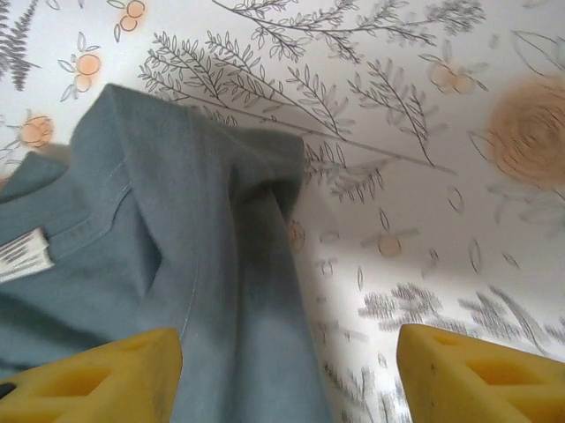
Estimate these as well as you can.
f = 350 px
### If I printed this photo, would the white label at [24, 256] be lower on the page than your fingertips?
no

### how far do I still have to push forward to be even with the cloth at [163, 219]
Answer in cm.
around 4.3 cm

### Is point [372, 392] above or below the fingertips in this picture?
below

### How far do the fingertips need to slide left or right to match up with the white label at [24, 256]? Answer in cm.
left by 11.7 cm

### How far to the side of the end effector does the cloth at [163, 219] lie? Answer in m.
left by 0.045 m

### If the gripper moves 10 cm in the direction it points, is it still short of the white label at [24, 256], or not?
no

